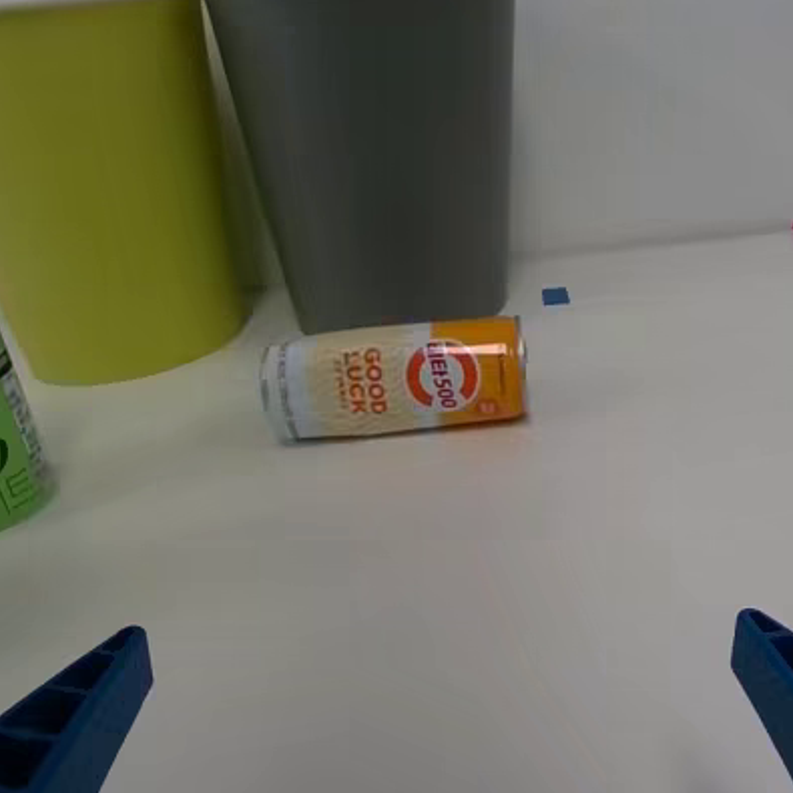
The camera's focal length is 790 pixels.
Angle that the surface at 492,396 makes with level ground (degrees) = 83
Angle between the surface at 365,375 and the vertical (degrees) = 15
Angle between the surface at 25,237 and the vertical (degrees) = 6
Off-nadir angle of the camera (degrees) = 65
